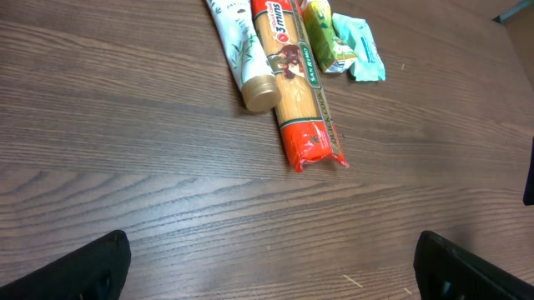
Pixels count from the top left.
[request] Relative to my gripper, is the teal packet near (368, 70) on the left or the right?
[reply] I'm going with right.
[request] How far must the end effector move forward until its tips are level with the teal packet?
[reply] 16.1 in more.
